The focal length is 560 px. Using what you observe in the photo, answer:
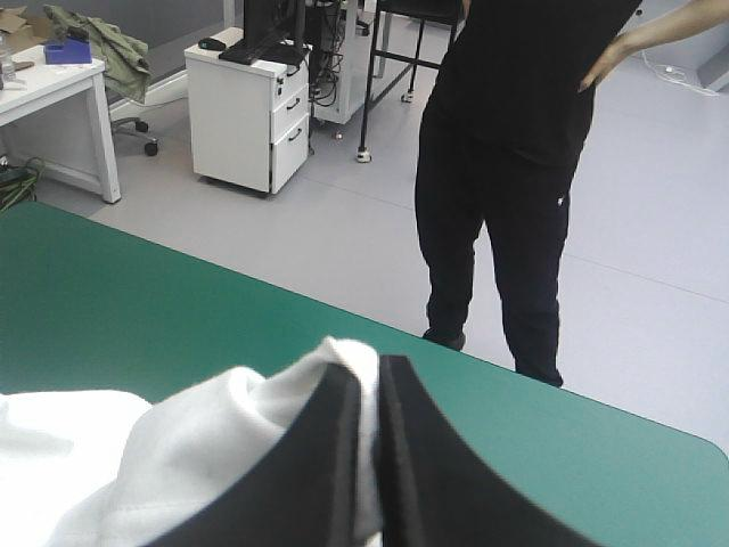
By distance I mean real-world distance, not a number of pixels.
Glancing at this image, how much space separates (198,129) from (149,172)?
1.484 ft

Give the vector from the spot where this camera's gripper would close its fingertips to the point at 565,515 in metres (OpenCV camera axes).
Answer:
(0.235, 0.282, 0.542)

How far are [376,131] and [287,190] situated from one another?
3.256ft

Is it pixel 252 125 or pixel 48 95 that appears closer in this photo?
pixel 48 95

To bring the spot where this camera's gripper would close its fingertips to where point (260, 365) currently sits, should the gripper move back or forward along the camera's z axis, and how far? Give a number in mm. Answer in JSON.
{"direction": "forward", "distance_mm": 678}

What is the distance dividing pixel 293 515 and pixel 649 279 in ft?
9.385

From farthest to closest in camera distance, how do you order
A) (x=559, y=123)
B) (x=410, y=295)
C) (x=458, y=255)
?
(x=410, y=295) > (x=458, y=255) > (x=559, y=123)

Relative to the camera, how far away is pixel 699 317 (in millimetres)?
2413

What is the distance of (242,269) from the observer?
7.751 ft

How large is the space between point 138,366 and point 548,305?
3.510 feet

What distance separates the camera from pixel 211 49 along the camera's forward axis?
2.395 meters

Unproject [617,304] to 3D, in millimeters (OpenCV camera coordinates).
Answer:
(1090, 248, 2423)

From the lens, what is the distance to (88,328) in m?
0.823

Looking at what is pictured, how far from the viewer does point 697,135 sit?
4156mm

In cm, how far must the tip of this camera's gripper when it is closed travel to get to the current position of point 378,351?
73.6

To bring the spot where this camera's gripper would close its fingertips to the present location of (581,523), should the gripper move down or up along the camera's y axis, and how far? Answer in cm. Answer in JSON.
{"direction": "down", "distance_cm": 28.9}

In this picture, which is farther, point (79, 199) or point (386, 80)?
point (386, 80)

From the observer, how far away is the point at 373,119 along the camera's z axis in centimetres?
382.4

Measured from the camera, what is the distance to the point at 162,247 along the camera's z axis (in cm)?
100.0

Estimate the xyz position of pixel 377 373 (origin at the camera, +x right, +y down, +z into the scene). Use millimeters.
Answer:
(3, 24, 108)

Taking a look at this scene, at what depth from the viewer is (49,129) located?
8.129 feet

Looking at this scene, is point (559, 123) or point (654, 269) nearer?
point (559, 123)

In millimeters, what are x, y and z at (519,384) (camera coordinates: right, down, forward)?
(229, 201, 825)

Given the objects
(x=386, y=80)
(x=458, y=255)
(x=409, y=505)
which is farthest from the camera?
(x=386, y=80)

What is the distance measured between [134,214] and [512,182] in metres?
1.900

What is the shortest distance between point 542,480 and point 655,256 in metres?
2.402

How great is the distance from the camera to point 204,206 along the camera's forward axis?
2.707 metres
